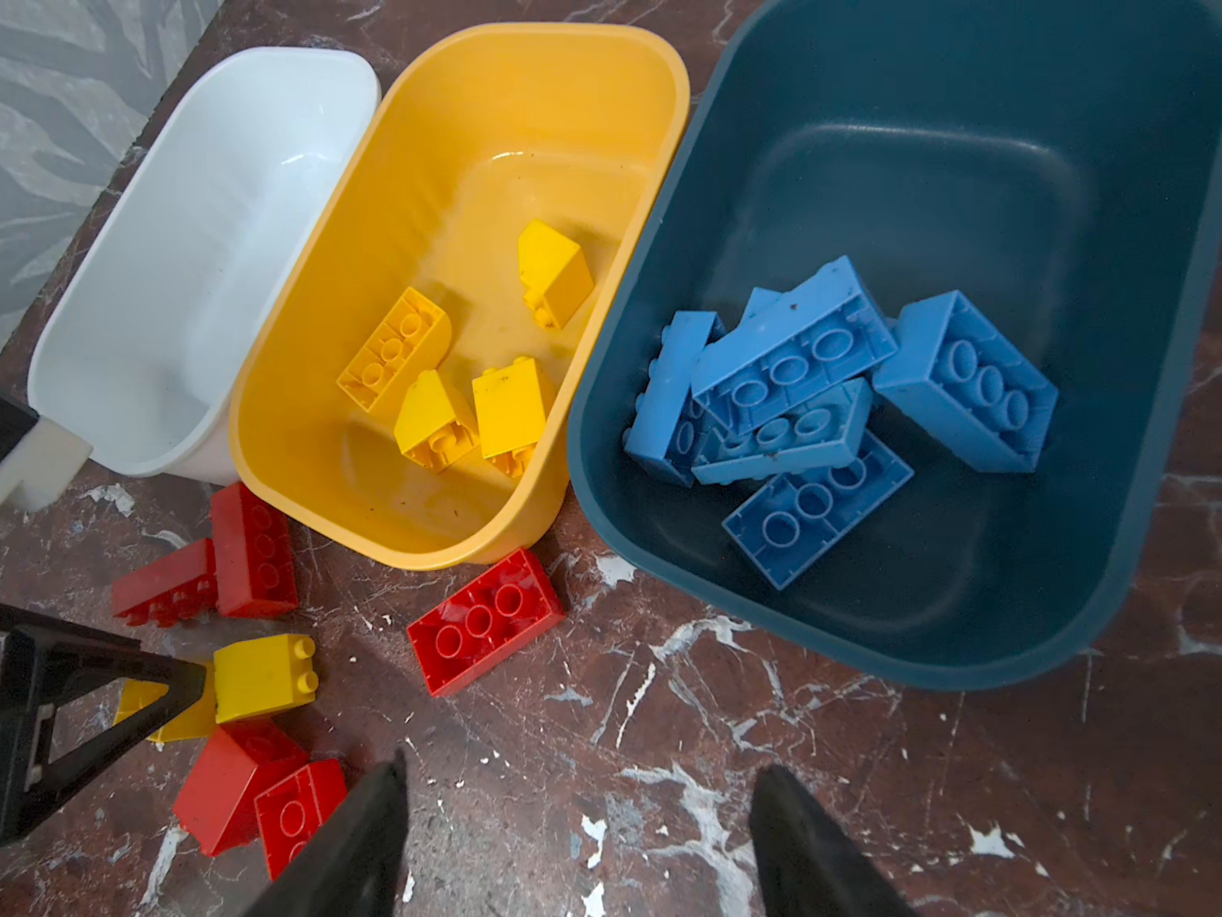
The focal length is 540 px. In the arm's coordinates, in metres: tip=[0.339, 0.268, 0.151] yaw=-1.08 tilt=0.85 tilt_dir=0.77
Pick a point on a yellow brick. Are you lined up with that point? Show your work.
Yellow brick: pixel (265, 678)
Going straight down, the gripper lands at: (670, 727)
Offset right in the image ~ -0.188 m
Offset up in the image ~ 0.020 m
Image right, in the arm's axes = (cos(yaw), sin(yaw)) = (cos(-1.08), sin(-1.08)) = (0.471, -0.882)
Image up, in the arm's axes = (-sin(yaw), cos(yaw)) = (0.882, 0.471)
Move = offset right * image right + offset up * image up = -0.188 * (0.471, -0.882) + 0.020 * (0.882, 0.471) = (-0.071, 0.175) m
Target = tip + move = (0.339, 0.268) + (-0.071, 0.175) = (0.268, 0.443) m
Length of the move = sqrt((-0.071)**2 + 0.175**2) = 0.189 m
Lined up (within 0.02 m)? 0.189 >= 0.02, so no
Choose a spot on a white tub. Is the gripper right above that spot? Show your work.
White tub: pixel (164, 306)
Going straight down, the gripper lands at: (670, 727)
Offset right in the image ~ -0.312 m
Offset up in the image ~ 0.240 m
Image right, in the arm's axes = (cos(yaw), sin(yaw)) = (cos(-1.08), sin(-1.08)) = (0.471, -0.882)
Image up, in the arm's axes = (-sin(yaw), cos(yaw)) = (0.882, 0.471)
Move = offset right * image right + offset up * image up = -0.312 * (0.471, -0.882) + 0.240 * (0.882, 0.471) = (0.065, 0.388) m
Target = tip + move = (0.339, 0.268) + (0.065, 0.388) = (0.404, 0.656) m
Length of the move = sqrt(0.065**2 + 0.388**2) = 0.393 m
Lined up (within 0.02 m)? 0.393 >= 0.02, so no
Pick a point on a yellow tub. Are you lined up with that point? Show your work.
Yellow tub: pixel (530, 121)
Going straight down, the gripper lands at: (670, 727)
Offset right in the image ~ -0.052 m
Offset up in the image ~ 0.297 m
Image right, in the arm's axes = (cos(yaw), sin(yaw)) = (cos(-1.08), sin(-1.08)) = (0.471, -0.882)
Image up, in the arm's axes = (-sin(yaw), cos(yaw)) = (0.882, 0.471)
Move = offset right * image right + offset up * image up = -0.052 * (0.471, -0.882) + 0.297 * (0.882, 0.471) = (0.237, 0.186) m
Target = tip + move = (0.339, 0.268) + (0.237, 0.186) = (0.576, 0.454) m
Length of the move = sqrt(0.237**2 + 0.186**2) = 0.301 m
Lined up (within 0.02 m)? 0.301 >= 0.02, so no
